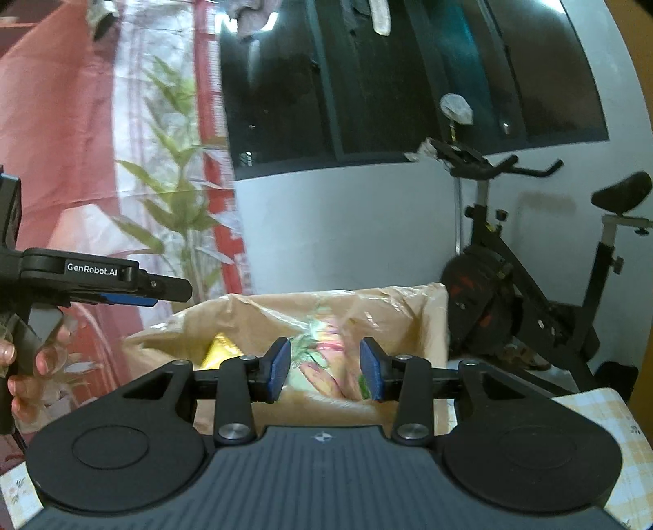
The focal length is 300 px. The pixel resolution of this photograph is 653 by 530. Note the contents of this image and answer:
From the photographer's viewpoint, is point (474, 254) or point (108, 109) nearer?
point (108, 109)

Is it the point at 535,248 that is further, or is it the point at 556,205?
the point at 535,248

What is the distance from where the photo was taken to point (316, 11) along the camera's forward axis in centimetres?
125.3

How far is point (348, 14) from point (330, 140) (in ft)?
2.113

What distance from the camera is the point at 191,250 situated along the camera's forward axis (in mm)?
757

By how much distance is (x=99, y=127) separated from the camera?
0.506 metres

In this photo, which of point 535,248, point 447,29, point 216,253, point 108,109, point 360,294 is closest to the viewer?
point 360,294

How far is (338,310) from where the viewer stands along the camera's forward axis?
14.17 inches

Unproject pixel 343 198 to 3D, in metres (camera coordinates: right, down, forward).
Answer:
(0.094, -0.313, 1.330)

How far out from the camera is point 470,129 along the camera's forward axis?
1449mm

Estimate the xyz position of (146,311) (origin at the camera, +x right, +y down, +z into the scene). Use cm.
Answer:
(-42.2, 10.2, 63.9)

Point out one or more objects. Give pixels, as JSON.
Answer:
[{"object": "checked yellow-and-white cloth", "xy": [603, 412]}]

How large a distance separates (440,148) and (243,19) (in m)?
0.957

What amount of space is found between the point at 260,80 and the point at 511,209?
4.489ft

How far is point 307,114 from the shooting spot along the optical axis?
4.594 ft

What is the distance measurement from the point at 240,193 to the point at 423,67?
140.1 centimetres

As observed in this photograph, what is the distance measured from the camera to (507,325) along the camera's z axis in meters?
1.075

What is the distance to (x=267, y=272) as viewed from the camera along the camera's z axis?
1.233 m
